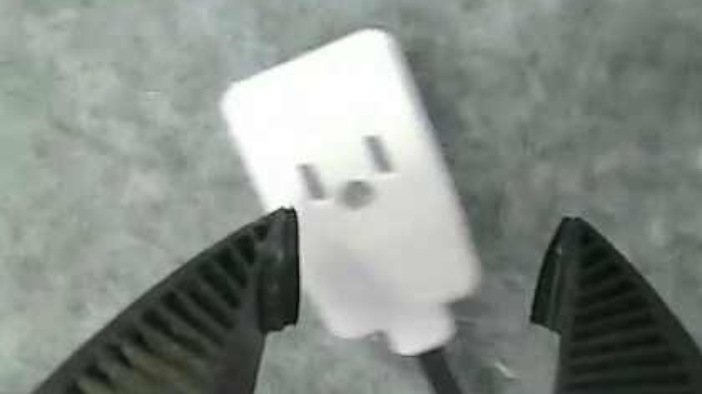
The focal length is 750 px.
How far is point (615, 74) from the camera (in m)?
0.146
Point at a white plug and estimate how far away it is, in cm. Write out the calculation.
Pixel: (331, 131)
Edges: (301, 57), (425, 351)
Size in pixels = √((425 - 301)² + (351 - 57)²) = 319 px
True size ≈ 5.8 cm
Depth = focal length × true size / size in pixels = 750 × 5.8 / 319 = 13.6 cm
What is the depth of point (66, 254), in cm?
15.1
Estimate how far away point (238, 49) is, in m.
0.148
